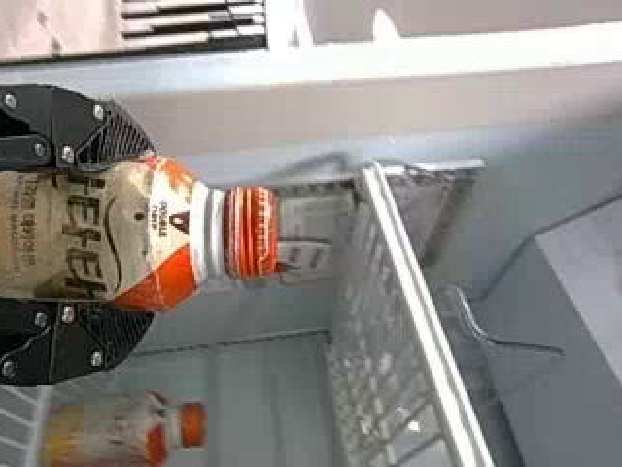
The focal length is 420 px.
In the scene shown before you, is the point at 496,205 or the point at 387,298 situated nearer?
the point at 387,298

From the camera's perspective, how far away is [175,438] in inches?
13.76

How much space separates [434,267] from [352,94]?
258 millimetres

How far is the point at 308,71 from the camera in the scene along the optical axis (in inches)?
10.17

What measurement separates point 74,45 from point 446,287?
1958 millimetres

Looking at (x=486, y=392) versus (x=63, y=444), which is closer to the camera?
(x=63, y=444)

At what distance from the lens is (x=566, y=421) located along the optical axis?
416 millimetres

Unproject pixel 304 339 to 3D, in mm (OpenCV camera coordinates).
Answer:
(-10, 142, 566)

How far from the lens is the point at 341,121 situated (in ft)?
0.923

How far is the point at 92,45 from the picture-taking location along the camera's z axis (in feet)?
6.476

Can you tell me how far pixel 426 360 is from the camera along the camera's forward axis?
0.208 meters

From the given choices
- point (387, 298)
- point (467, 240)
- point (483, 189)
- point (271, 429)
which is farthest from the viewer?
point (271, 429)

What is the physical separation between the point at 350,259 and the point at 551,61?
0.203 m

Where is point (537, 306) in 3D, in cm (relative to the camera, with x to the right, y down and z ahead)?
(23.1, 7.5, 44.5)

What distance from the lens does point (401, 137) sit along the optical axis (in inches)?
11.86

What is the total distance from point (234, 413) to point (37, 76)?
1.403 ft

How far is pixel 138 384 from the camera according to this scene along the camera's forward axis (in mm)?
523

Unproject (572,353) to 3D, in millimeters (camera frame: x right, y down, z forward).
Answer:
(239, 110, 401)

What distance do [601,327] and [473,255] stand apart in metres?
0.127

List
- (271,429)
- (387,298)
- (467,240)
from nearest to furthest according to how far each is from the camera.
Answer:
(387,298) → (467,240) → (271,429)

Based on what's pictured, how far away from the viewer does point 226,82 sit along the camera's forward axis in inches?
9.76

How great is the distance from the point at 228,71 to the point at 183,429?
29.0 cm

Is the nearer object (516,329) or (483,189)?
(483,189)
